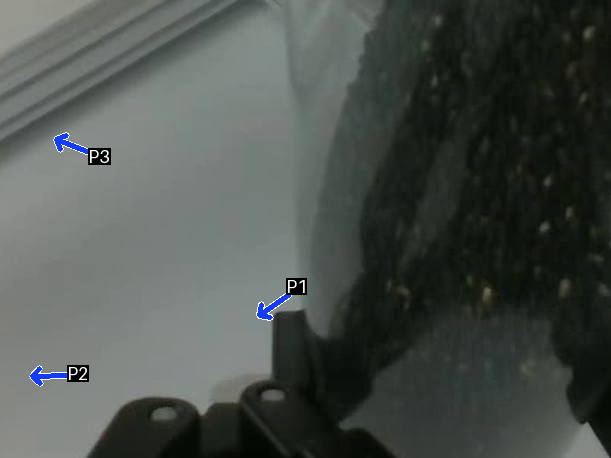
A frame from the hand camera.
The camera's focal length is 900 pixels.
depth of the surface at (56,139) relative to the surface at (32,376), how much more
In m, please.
0.173 metres
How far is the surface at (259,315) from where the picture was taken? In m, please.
0.713 metres
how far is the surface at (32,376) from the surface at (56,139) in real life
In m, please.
0.272 metres
